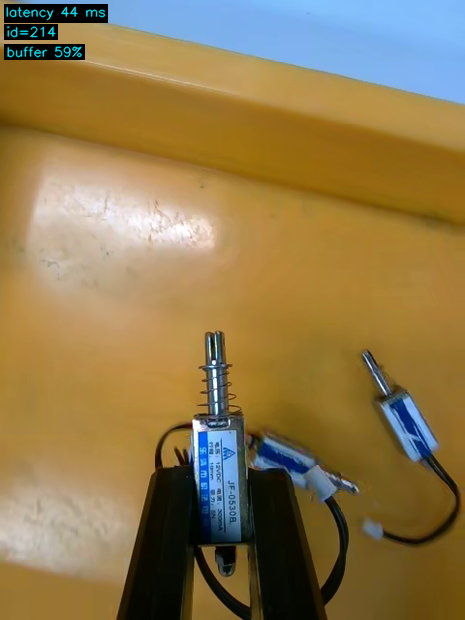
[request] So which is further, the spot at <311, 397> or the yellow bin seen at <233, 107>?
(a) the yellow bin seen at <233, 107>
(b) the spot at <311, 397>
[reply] (b) the spot at <311, 397>
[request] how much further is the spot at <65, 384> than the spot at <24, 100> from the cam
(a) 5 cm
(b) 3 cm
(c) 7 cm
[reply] (b) 3 cm
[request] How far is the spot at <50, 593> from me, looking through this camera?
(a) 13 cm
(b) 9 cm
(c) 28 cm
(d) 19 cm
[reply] (d) 19 cm
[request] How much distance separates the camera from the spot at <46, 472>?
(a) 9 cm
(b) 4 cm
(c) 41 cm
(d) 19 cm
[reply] (d) 19 cm
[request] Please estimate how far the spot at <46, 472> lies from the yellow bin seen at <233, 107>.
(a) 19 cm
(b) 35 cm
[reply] (a) 19 cm
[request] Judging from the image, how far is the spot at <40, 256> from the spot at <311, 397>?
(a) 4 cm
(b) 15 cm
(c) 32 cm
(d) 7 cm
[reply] (b) 15 cm
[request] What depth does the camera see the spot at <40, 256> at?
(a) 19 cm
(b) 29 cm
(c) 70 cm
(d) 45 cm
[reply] (a) 19 cm
